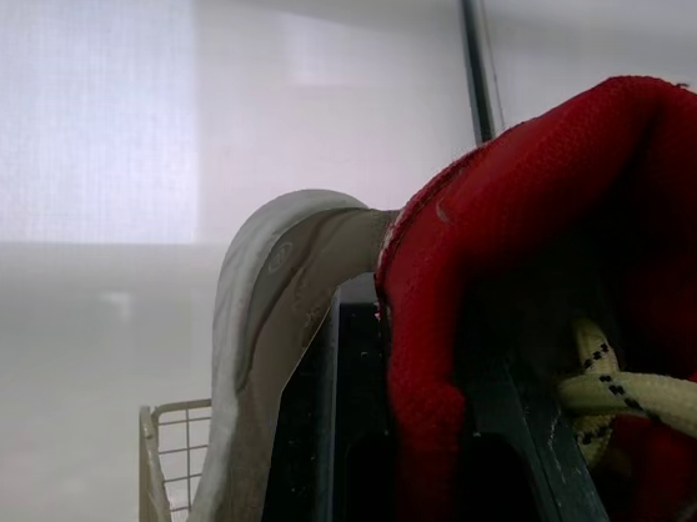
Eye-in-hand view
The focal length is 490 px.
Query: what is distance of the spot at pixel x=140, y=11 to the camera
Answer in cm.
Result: 65.9 centimetres
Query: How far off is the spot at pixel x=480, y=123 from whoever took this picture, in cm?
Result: 89.1 centimetres
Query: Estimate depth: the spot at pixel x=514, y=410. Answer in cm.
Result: 6.2 centimetres
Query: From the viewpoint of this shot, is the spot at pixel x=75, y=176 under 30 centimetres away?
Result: nope
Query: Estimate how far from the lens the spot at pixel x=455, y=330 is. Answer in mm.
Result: 68 millimetres
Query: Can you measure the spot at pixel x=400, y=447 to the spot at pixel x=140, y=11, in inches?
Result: 29.9 inches
